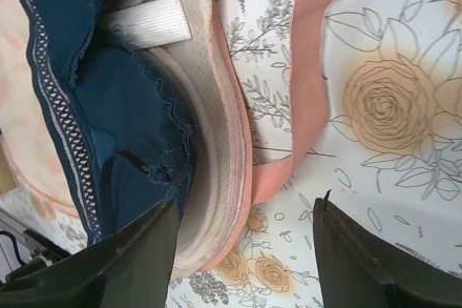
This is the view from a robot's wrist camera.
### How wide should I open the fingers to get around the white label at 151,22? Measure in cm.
2.3 centimetres

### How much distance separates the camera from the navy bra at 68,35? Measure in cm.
23.1 centimetres

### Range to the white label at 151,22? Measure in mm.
219 millimetres

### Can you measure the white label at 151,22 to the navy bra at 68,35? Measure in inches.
2.0 inches

